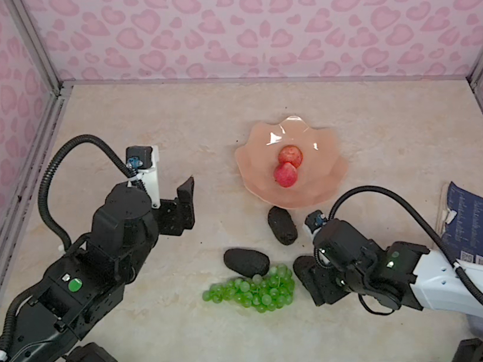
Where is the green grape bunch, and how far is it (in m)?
(273, 291), 0.808 m
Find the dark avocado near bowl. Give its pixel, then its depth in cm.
(280, 221), 91.4 cm
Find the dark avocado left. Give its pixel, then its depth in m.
(248, 263), 0.856 m
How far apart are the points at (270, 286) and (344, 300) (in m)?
0.153
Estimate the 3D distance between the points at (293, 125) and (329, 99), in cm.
19.3
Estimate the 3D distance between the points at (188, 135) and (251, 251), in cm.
36.0
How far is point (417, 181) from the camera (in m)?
1.028
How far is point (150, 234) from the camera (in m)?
0.609
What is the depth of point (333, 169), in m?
1.013
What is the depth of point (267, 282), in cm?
83.8
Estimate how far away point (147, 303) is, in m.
0.858
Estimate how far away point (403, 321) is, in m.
0.828
